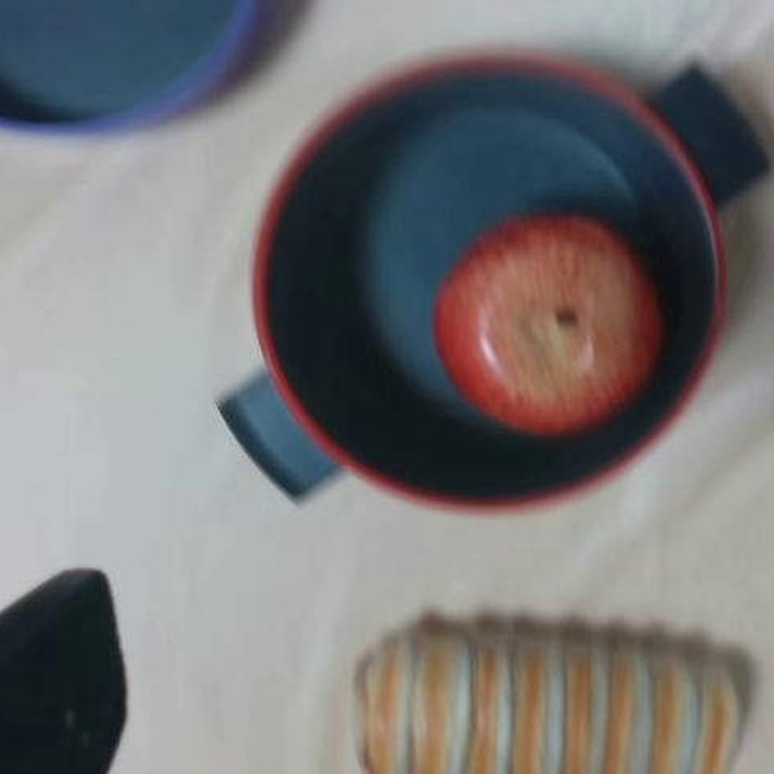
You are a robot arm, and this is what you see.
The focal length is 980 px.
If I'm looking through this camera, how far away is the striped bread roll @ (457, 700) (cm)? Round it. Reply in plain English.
Close to 36 cm.
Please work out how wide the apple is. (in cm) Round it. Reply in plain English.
roughly 7 cm
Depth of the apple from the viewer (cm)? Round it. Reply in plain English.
About 31 cm from the camera.
